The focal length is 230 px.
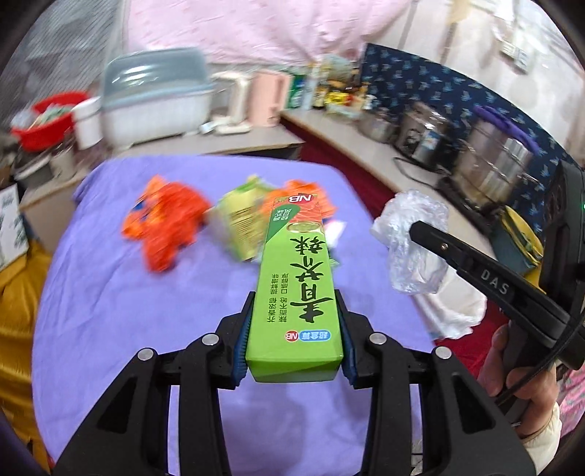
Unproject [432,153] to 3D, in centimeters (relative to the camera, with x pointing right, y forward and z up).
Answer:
(59.0, 77.2, 35.7)

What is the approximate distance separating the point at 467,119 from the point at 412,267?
1.08 metres

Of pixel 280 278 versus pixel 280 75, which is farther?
pixel 280 75

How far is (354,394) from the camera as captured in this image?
241mm

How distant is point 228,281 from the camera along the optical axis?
317 millimetres

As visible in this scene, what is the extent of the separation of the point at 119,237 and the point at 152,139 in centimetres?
46.3

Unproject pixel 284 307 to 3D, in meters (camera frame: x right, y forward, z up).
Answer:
(-0.004, 0.097, -0.031)

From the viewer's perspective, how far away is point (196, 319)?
262 mm

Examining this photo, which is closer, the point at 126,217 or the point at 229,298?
the point at 229,298

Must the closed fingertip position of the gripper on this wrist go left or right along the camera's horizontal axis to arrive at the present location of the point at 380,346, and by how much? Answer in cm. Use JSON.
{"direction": "right", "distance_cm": 3.1}

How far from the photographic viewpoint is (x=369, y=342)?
7.2 centimetres

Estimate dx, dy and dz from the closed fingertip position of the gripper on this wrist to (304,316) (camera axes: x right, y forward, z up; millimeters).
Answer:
(5, -39, 1)

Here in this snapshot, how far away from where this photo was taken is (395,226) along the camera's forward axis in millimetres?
189

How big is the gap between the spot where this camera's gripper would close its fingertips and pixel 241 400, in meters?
0.18

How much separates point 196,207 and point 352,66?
1.36m

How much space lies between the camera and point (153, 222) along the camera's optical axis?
1.040 feet

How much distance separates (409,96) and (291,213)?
124.6cm

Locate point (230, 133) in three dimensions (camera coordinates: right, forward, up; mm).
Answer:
(-226, 729, 376)

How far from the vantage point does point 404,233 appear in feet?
0.61

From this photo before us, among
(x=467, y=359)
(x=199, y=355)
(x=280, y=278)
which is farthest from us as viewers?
(x=467, y=359)

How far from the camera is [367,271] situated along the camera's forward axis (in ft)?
1.33

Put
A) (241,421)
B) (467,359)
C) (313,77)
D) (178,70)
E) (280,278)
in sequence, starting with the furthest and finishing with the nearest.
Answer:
(313,77) → (467,359) → (178,70) → (241,421) → (280,278)

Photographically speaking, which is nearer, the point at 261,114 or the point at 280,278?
the point at 280,278

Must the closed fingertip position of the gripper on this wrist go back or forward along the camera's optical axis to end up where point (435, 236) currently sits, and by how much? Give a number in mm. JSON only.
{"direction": "forward", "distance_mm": 20}

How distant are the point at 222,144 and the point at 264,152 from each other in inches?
6.23

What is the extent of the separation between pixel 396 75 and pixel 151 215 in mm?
1329

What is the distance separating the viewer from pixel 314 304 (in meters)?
0.10
